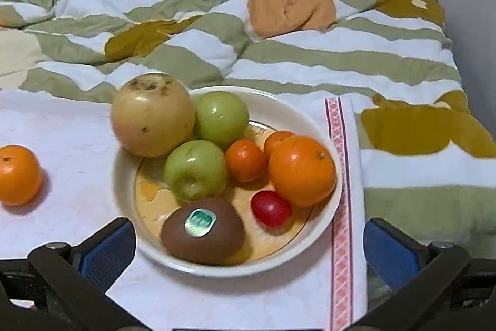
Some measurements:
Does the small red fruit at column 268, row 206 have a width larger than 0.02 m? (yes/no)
yes

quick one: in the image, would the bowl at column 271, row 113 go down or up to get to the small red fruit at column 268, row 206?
down

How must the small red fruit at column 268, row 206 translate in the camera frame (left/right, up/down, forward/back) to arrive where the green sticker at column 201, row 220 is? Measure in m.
left: 0.050 m, down: 0.004 m and back: 0.035 m

